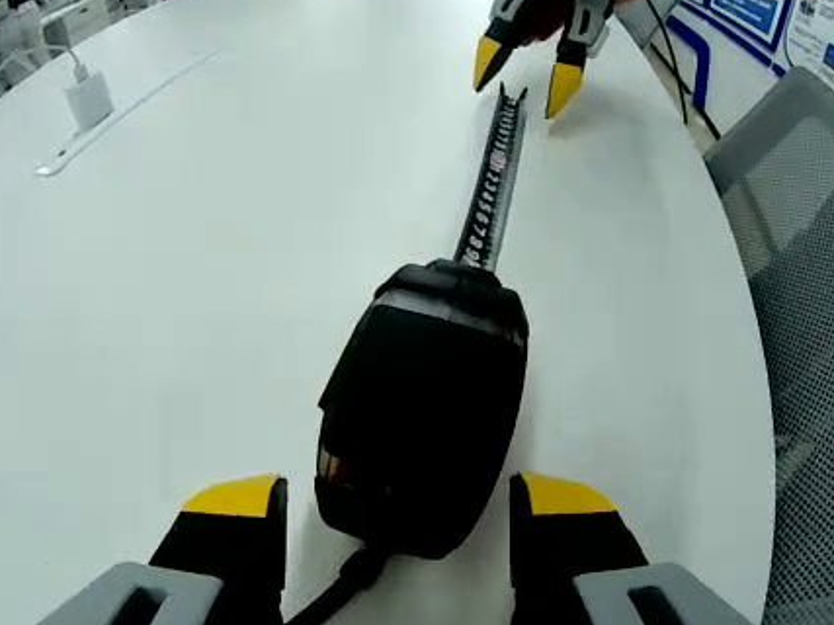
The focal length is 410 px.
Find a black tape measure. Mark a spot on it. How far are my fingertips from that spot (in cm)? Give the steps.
Where the fingertips would meet: at (425, 483), depth ≈ 11.6 cm
Black tape measure: at (426, 385), depth ≈ 8.5 cm
Forward = object depth - fingertip depth = 8.5 - 11.6 = -3.1 cm
Right of the fingertips ≈ -0.1 cm
Down from the fingertips ≈ -3.8 cm
Total distance = √(forward² + right² + down²) = √((-3.1)² + (-0.1)² + (-3.8)²) = 4.9 cm
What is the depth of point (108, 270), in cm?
20.0
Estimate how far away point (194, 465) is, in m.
0.141
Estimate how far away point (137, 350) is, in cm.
17.1
